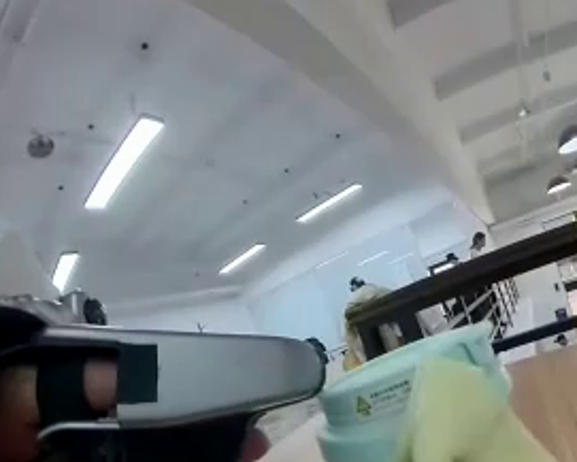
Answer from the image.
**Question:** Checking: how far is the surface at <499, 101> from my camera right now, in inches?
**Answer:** Roughly 172.6 in

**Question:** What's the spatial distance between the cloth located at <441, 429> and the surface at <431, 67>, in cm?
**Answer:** Roughly 474.5 cm

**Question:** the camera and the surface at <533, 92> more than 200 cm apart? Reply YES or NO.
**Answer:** YES

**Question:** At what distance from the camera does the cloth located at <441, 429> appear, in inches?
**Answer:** Roughly 3.1 in

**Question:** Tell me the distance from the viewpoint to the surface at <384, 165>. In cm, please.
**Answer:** Roughly 538.3 cm

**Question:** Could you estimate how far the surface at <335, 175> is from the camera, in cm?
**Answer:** Roughly 566.2 cm

